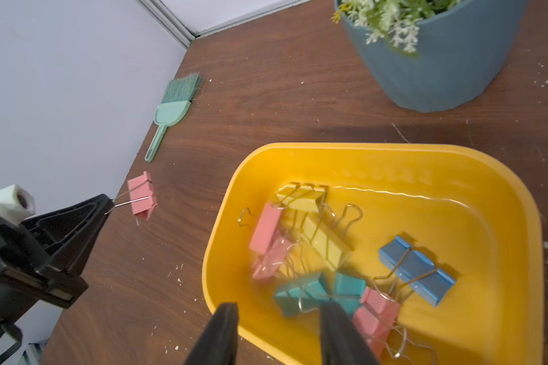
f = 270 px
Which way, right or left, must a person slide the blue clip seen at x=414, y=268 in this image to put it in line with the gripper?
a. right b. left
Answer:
b
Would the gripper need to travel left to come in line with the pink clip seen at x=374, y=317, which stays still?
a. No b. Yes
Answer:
a
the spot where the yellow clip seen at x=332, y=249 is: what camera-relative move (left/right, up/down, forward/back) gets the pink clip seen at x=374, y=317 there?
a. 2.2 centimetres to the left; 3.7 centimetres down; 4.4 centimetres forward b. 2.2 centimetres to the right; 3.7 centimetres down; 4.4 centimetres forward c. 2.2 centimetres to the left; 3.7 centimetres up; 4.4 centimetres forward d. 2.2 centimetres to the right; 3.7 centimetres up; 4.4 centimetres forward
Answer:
c
